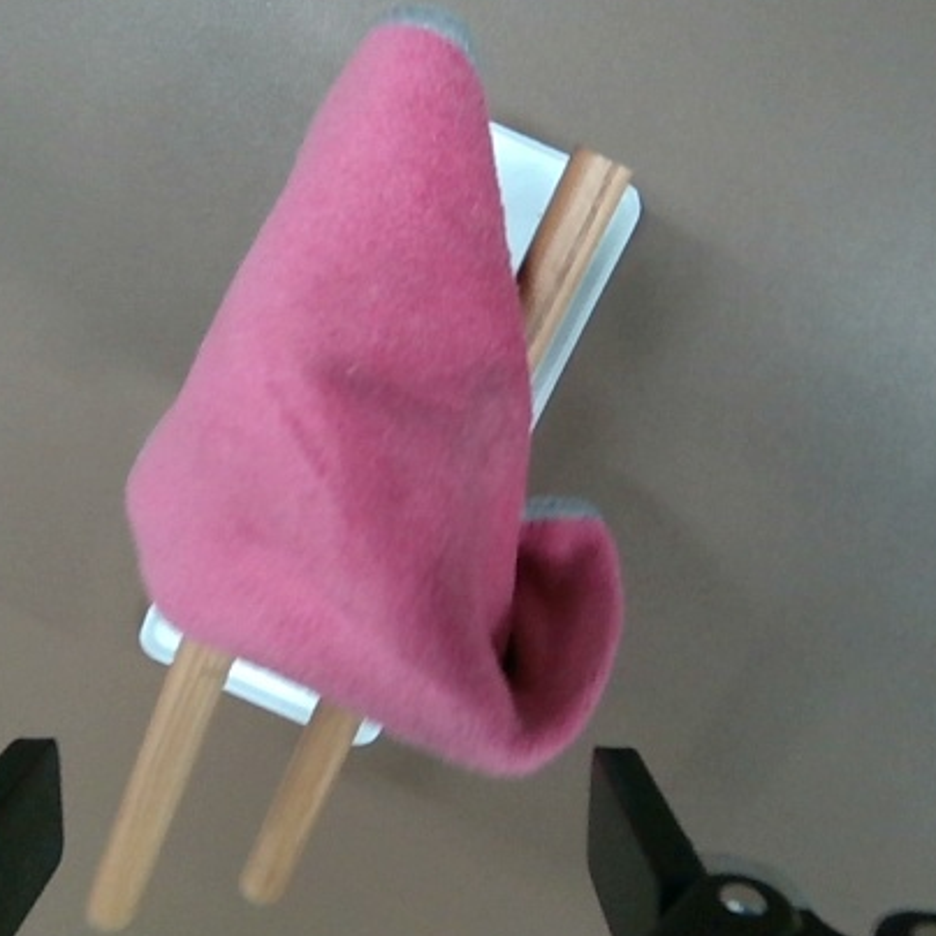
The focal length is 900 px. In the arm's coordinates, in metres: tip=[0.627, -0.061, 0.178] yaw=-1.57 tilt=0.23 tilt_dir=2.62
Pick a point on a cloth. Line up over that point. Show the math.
Cloth: pixel (367, 494)
Where the gripper would land: (349, 719)
Offset right in the image ≈ 0.004 m
Offset up in the image ≈ 0.048 m
Image right, in the arm's axes = (cos(yaw), sin(yaw)) = (cos(-1.57), sin(-1.57)) = (0.001, -1.000)
Image up, in the arm's axes = (-sin(yaw), cos(yaw)) = (1.000, 0.001)
Move = offset right × image right + offset up × image up = 0.004 × (0.001, -1.000) + 0.048 × (1.000, 0.001) = (0.048, -0.004) m
Goal = tip + move = (0.627, -0.061) + (0.048, -0.004) = (0.675, -0.065) m
Length of the move = √(0.048² + (-0.004)²) = 0.048 m
Lined up already (within 0.02 m)? 0.048 ≥ 0.02, so no
